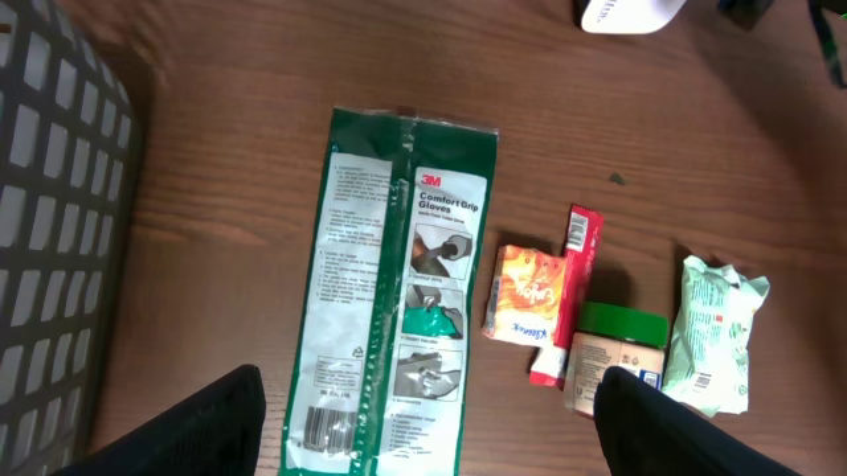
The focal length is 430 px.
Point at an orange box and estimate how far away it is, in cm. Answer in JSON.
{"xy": [522, 316], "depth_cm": 33.3}
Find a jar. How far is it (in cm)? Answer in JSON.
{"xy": [622, 335], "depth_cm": 31.0}
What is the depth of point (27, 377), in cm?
21.0
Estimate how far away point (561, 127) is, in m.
0.388
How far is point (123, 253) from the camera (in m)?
0.319
